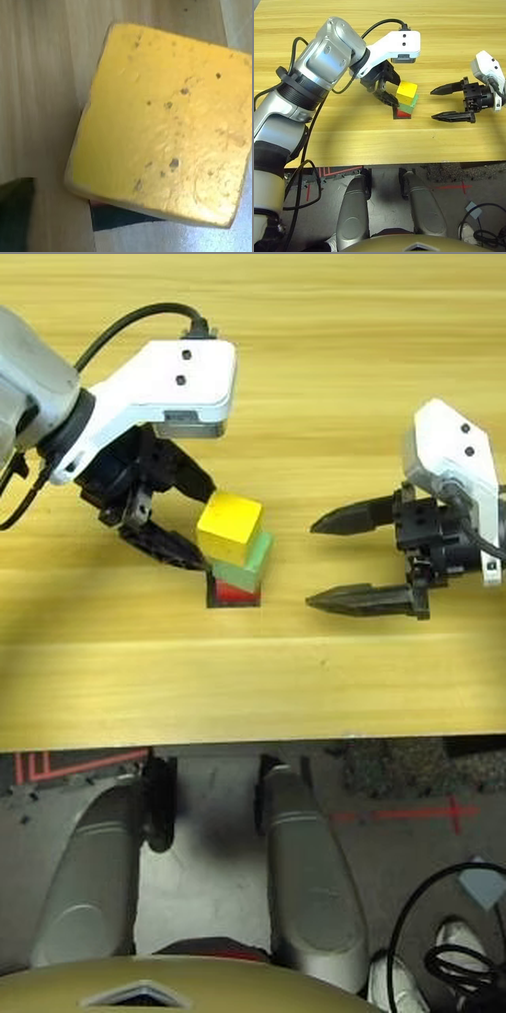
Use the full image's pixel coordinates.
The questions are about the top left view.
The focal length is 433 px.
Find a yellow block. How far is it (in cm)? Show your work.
Pixel: (168, 124)
Edges: (86, 104), (251, 148)
Size in the image = sqrt((251 - 86)^2 + (148 - 104)^2) = 171 px
Physical size: about 3.7 cm
Depth = focal length * physical size / size in the image = 433 * 3.7 / 171 = 9.4 cm
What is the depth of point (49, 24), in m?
0.22
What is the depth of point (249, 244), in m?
0.21
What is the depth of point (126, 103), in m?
0.09
